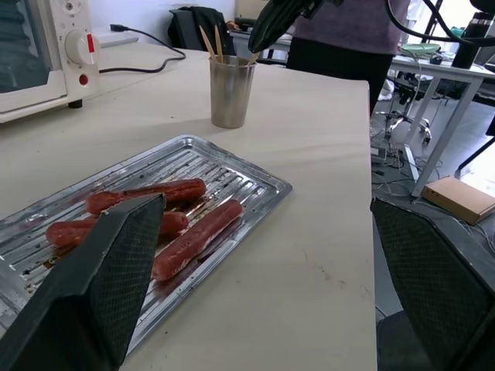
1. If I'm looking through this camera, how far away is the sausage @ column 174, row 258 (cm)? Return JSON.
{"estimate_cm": 19.2}
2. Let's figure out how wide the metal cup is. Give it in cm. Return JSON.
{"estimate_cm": 5.2}
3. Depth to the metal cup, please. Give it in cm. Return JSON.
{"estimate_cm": 39.1}
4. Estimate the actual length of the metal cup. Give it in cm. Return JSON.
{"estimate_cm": 9.6}
